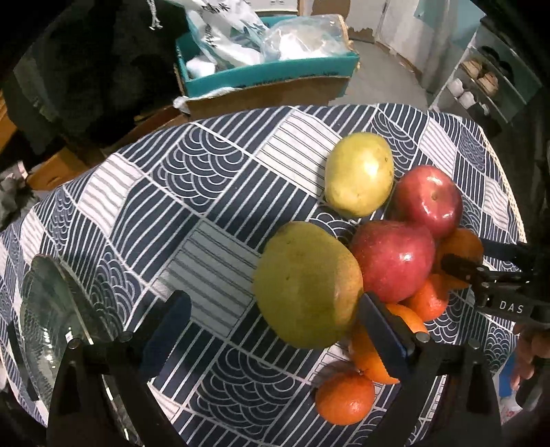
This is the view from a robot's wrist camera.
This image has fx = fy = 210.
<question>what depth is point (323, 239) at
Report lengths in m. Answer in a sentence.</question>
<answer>From where the picture was taken, point (323, 239) is about 0.12 m away.</answer>
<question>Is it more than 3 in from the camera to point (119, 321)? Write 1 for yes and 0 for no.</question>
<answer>1</answer>
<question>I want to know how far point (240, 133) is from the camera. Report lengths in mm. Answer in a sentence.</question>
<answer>Looking through the camera, point (240, 133) is about 185 mm away.</answer>
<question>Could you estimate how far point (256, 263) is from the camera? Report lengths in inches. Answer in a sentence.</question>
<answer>From the viewpoint of this photo, point (256, 263) is 7 in away.</answer>
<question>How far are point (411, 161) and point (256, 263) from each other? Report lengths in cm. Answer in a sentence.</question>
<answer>The vector from point (411, 161) to point (256, 263) has a length of 21 cm.</answer>
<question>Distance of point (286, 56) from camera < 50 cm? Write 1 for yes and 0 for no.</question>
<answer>1</answer>
